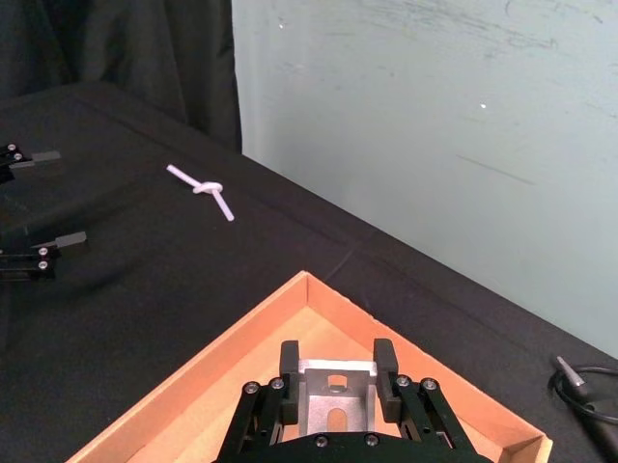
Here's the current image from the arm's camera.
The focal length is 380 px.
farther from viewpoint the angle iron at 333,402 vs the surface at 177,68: The surface at 177,68.
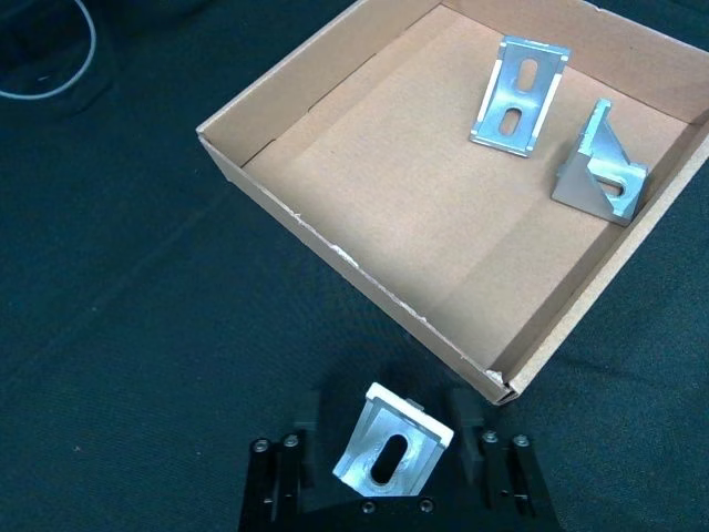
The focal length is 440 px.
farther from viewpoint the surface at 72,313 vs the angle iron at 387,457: The surface at 72,313.
